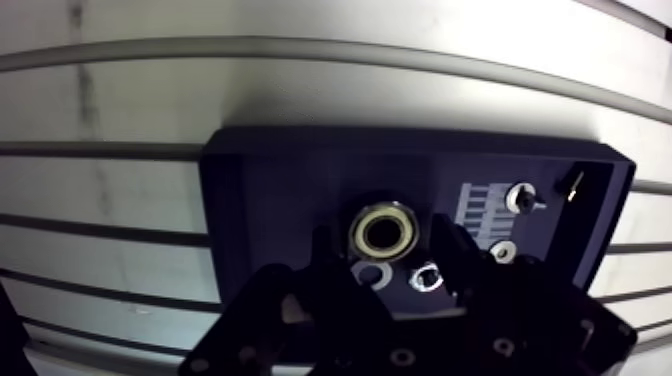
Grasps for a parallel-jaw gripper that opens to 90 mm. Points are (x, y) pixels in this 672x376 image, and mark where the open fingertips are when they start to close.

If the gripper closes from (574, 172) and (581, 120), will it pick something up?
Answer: No

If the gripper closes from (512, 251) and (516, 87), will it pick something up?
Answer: Yes

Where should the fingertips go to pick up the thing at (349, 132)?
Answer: [[444, 169], [448, 108]]

